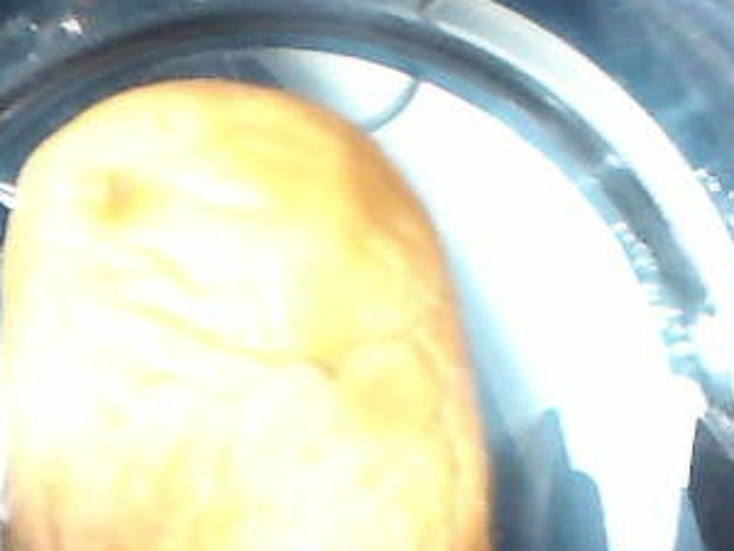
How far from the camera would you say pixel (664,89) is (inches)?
Looks like 6 in.
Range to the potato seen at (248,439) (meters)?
0.10 m, roughly.
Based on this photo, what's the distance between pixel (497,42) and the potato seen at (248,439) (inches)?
~3 in
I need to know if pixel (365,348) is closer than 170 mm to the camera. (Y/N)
Y
